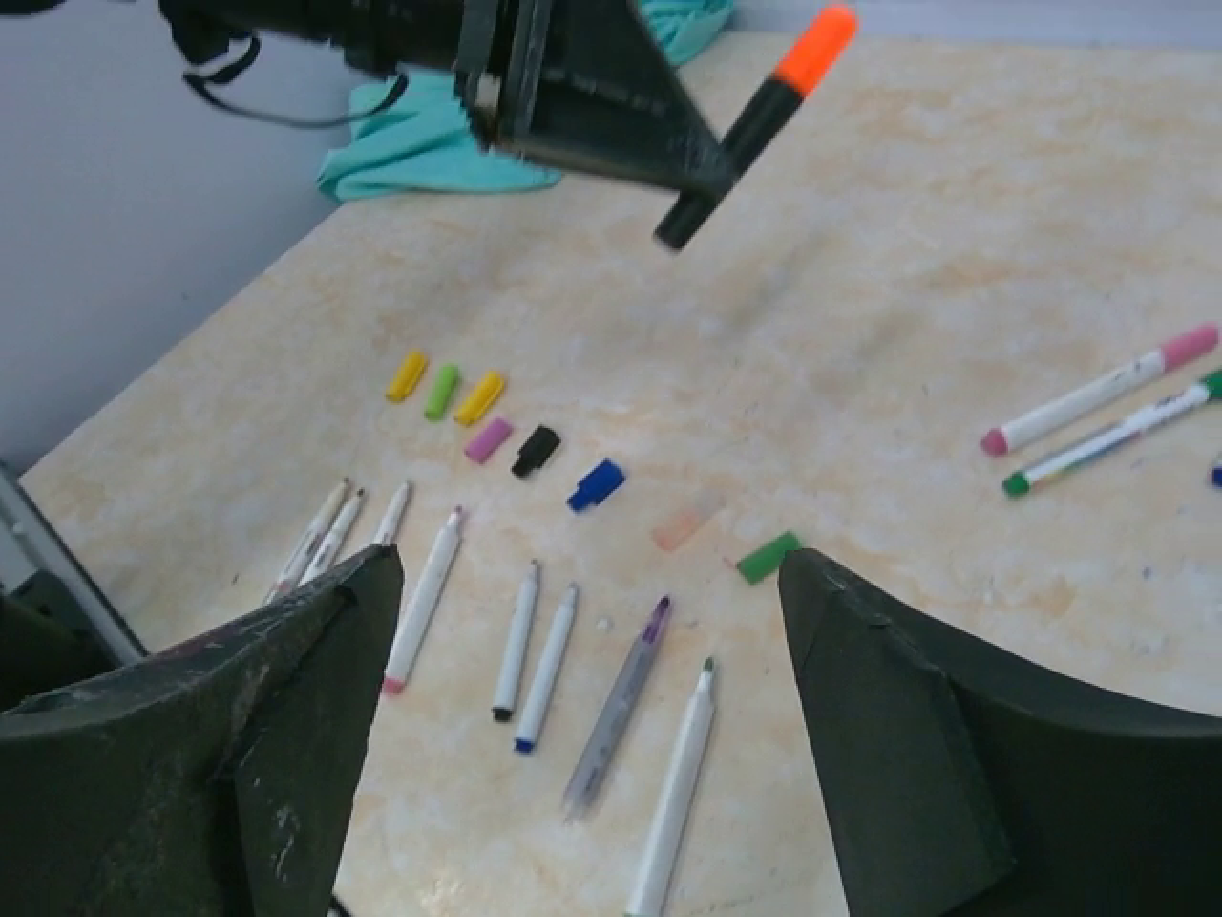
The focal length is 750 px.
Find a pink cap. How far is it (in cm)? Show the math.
Position in the image: (493, 434)
Edges: (470, 459), (507, 422)
Size in the image = √((507 - 470)² + (459 - 422)²) = 52 px
Physical size ≈ 3.2 cm
Depth = focal length × physical size / size in the image = 750 × 3.2 / 52 = 46.2 cm
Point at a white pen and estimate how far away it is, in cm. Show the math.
Position in the image: (413, 621)
Edges: (386, 692), (457, 508)
Size in the image = √((457 - 386)² + (692 - 508)²) = 197 px
Physical size ≈ 10.6 cm
Depth = focal length × physical size / size in the image = 750 × 10.6 / 197 = 40.4 cm
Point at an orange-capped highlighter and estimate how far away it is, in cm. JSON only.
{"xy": [808, 62], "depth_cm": 27.2}
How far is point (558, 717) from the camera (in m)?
0.343
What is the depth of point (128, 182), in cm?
64.3
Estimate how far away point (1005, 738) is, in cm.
6.8
